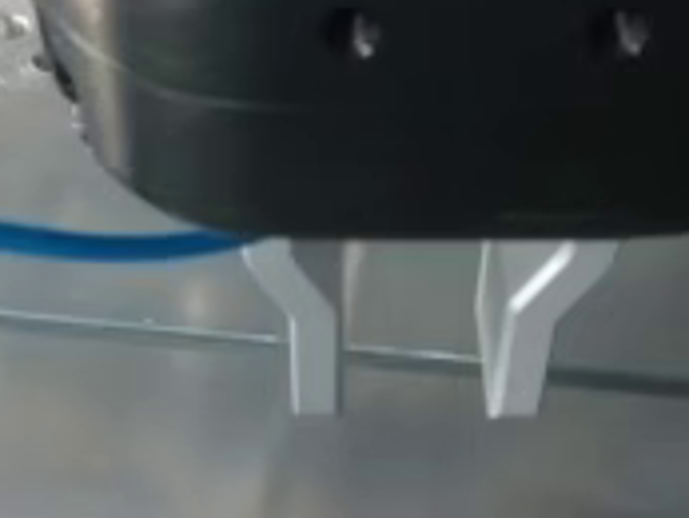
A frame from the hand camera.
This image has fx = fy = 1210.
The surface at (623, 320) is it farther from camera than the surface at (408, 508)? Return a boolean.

true

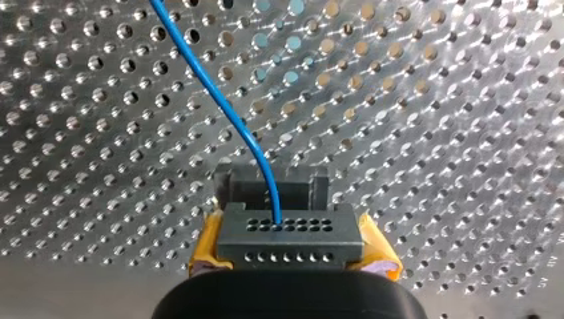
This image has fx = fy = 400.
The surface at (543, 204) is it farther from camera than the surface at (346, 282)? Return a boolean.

true

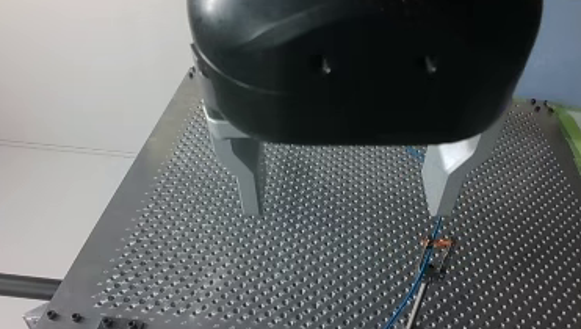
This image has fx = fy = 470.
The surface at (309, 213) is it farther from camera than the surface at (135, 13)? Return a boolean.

false

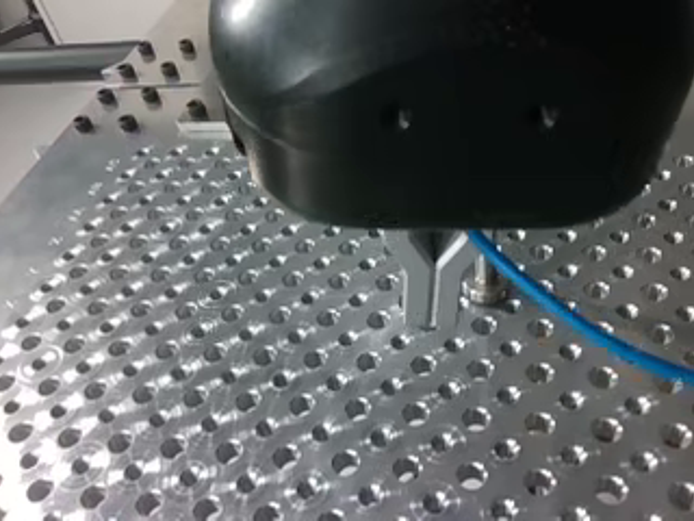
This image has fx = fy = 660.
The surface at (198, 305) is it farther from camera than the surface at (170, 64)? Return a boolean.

false

